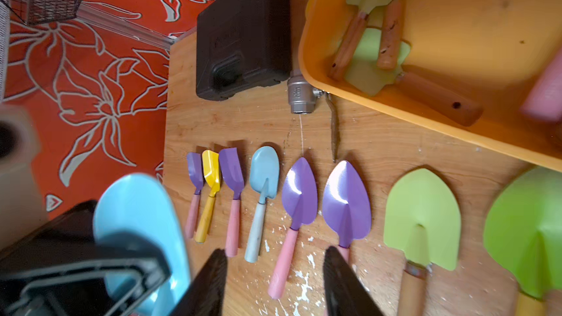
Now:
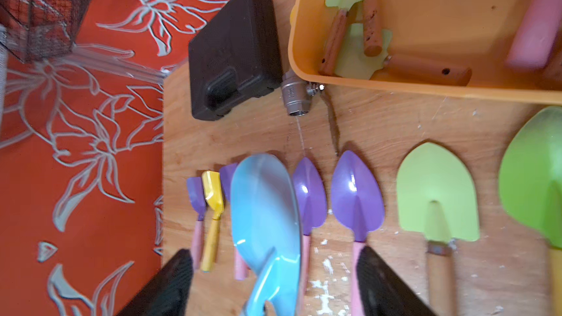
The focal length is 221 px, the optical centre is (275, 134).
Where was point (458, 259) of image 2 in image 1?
[432, 281]
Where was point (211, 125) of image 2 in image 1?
[215, 104]
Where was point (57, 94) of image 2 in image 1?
[62, 51]
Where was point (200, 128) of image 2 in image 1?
[203, 104]
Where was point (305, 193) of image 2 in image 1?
[298, 192]
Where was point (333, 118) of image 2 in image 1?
[336, 123]
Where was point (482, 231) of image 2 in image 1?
[460, 262]
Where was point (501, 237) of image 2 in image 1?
[475, 271]
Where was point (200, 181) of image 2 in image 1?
[200, 159]
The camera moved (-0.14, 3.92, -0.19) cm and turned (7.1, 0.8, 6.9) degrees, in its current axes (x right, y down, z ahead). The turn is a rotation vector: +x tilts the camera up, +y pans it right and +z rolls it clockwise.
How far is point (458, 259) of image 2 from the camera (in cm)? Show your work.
In image 1: (432, 281)
Lens distortion: small, but non-square pixels can throw off triangulation
Depth by eye: about 23.3 cm
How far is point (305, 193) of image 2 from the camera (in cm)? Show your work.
In image 1: (298, 192)
Lens distortion: small
Corrected for the turn = (298, 192) rotated by (-7.1, -0.8, -6.9) degrees = (305, 219)
Disparity in y = 219 - 193 = 26 px
Pixels from centre = 219 - 134 = 85 px
Depth = (focal length * move down - pixels from centre * move ahead) / disparity = (221 * 3.92 - 85 * (-0.19)) / 26 = (866.32 - (-16.15)) / 26 = 882.47 / 26 = 33.9 cm
